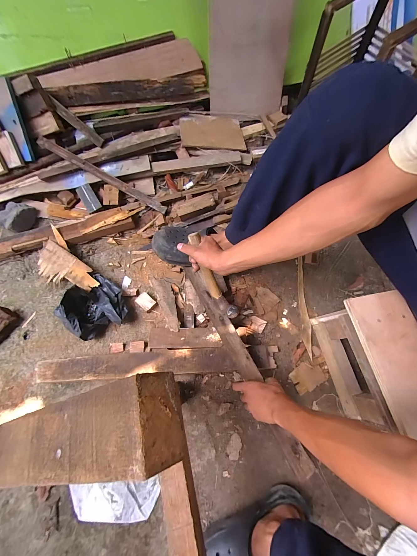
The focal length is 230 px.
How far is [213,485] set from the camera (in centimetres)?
53.9

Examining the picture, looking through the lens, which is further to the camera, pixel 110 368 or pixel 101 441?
pixel 110 368

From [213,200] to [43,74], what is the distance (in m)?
0.739

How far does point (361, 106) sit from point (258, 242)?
218mm

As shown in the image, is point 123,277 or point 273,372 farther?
point 123,277

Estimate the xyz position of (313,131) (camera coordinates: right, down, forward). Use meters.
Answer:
(0.139, -0.195, 0.299)

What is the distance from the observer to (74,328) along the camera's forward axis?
60.0 centimetres

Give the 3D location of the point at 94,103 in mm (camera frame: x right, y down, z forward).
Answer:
(-433, -659, 853)

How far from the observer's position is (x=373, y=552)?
0.480m

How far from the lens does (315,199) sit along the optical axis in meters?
0.322

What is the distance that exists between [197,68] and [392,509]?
4.229 feet

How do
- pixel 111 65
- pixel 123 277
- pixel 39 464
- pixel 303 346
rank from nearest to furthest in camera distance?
pixel 39 464, pixel 303 346, pixel 123 277, pixel 111 65

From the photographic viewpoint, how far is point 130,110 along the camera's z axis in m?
0.875

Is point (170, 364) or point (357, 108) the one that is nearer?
point (357, 108)

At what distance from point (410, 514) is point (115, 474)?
26.0cm

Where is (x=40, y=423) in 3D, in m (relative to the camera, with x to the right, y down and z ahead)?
(-0.151, 0.131, 0.202)

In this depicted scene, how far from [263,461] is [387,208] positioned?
605 mm

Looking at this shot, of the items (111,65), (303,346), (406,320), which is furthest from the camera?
(111,65)

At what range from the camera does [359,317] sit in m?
0.437

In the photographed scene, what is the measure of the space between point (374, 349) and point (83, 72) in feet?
4.050

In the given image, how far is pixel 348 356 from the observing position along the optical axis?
61.0cm

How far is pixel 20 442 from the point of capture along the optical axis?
0.212 metres

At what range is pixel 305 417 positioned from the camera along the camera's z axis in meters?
0.353
